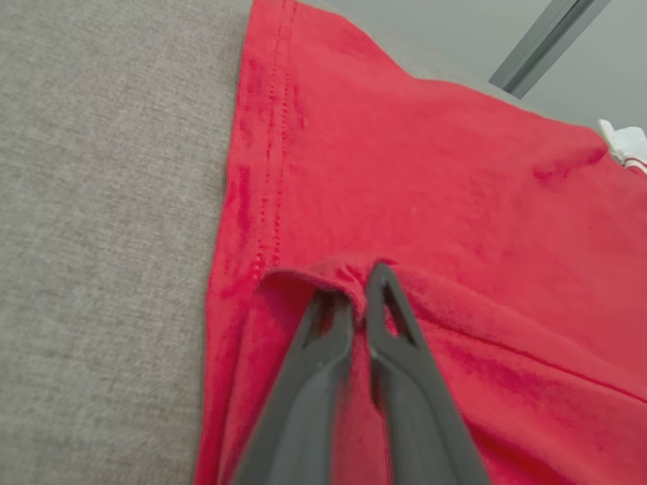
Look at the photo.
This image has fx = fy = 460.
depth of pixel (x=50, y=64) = 144 mm
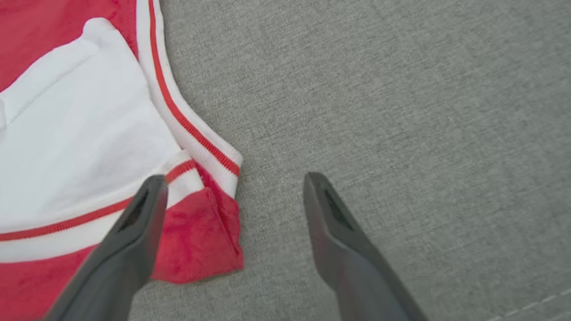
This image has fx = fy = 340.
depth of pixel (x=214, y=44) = 155 mm
